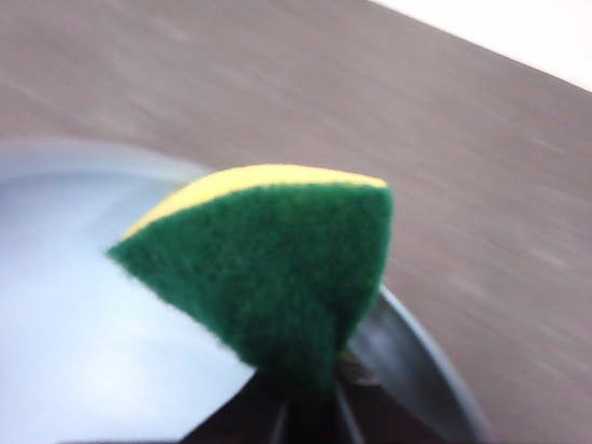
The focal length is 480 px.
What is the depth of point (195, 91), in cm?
46.6
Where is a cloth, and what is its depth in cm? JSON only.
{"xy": [275, 274], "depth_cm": 9.2}
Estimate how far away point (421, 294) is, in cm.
38.3
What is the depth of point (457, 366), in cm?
35.3
